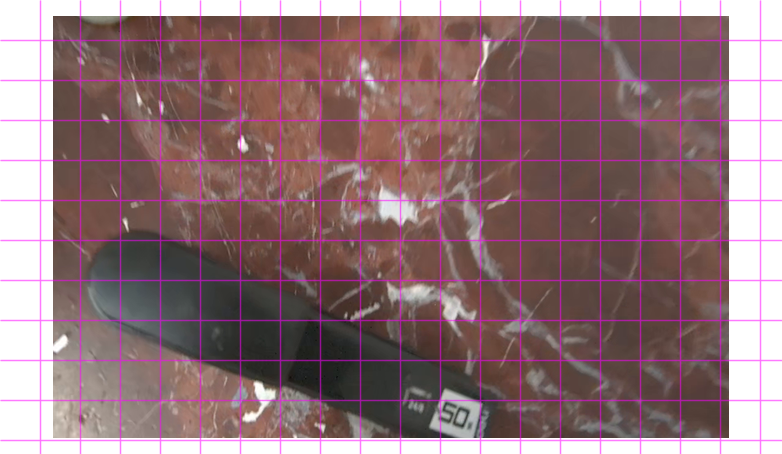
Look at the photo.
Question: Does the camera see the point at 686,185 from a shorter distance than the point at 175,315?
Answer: No.

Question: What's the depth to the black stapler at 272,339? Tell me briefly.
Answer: About 0.119m.

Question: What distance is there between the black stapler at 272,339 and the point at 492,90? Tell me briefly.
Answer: Roughly 0.172m in a straight line.

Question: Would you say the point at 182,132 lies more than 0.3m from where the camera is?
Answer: No.

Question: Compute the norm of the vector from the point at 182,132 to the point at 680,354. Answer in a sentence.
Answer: It's about 0.257m.

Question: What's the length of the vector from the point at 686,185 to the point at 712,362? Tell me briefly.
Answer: Close to 0.083m.

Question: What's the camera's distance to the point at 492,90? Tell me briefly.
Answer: Depth: 0.232m.

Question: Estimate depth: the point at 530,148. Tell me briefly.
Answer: Somewhere near 0.230m.

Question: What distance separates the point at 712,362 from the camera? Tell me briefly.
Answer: 0.227m from the camera.

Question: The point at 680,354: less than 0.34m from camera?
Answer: Yes.

